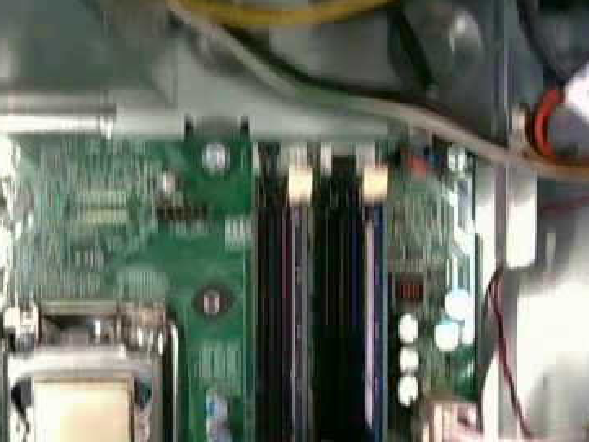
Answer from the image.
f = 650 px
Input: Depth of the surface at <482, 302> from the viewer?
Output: ~21.0 centimetres
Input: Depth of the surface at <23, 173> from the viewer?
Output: ~19.0 centimetres
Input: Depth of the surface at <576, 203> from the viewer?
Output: ~21.7 centimetres
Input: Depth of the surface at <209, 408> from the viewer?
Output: ~19.3 centimetres
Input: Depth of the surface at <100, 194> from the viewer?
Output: ~19.2 centimetres
